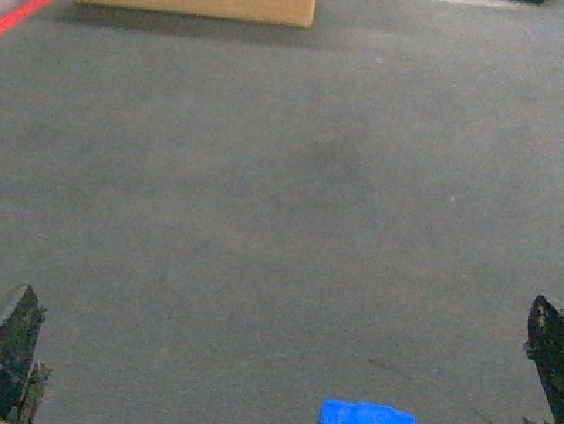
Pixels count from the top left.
distance camera pixel [449, 73]
Use centimetres.
Answer: 92.3
is pixel [428, 37] closer than 60 cm to the camera
Answer: No.
What's the spatial distance between pixel [495, 10] and pixel [286, 111]? Use centimetres.
Answer: 79.1
Give me the range from the camera to pixel [318, 96]. Use centimetres.
Answer: 79.2
Does pixel [407, 266] sit beyond the 110 cm mark from the camera?
Answer: No.
